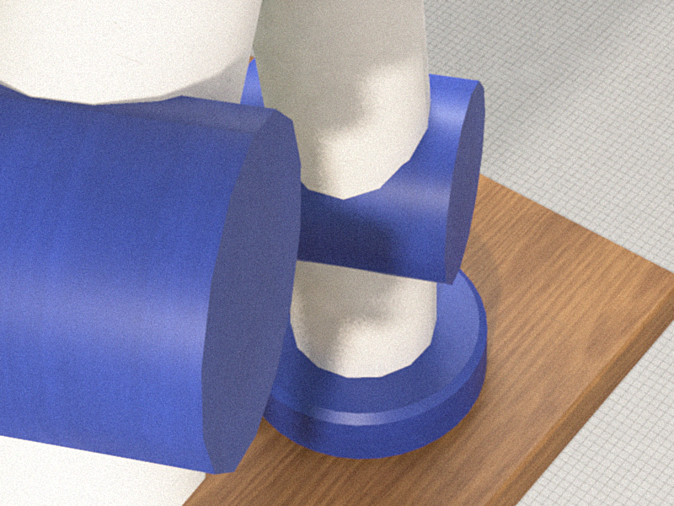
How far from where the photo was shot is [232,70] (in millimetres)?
537

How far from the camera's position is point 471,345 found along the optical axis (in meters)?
1.014

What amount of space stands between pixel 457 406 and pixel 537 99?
1.518 m

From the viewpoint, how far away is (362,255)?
92.1cm

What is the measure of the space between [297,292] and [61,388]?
19.30 inches

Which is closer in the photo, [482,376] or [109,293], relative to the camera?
[109,293]

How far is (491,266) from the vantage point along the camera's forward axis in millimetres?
1094

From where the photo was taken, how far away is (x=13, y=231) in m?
0.487

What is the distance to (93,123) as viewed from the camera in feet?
1.642

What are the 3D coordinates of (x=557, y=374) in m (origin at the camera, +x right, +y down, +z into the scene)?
(0.111, 0.061, 1.045)

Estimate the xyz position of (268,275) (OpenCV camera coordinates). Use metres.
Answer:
(-0.018, 0.006, 0.535)

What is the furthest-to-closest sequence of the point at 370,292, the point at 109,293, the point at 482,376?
the point at 482,376 → the point at 370,292 → the point at 109,293

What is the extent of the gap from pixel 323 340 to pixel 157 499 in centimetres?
44.0

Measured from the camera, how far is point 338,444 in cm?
100.3

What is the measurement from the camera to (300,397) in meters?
0.997

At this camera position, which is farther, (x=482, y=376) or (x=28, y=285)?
(x=482, y=376)

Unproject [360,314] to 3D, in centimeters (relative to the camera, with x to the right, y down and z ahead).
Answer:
(1.1, 2.9, 96.9)

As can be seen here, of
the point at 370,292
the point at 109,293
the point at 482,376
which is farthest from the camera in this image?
the point at 482,376

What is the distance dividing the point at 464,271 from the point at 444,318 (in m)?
0.071

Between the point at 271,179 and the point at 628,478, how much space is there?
1.651 m

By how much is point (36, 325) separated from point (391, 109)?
15.30 inches

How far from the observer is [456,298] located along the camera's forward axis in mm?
1034

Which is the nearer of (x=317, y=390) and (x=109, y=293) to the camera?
(x=109, y=293)
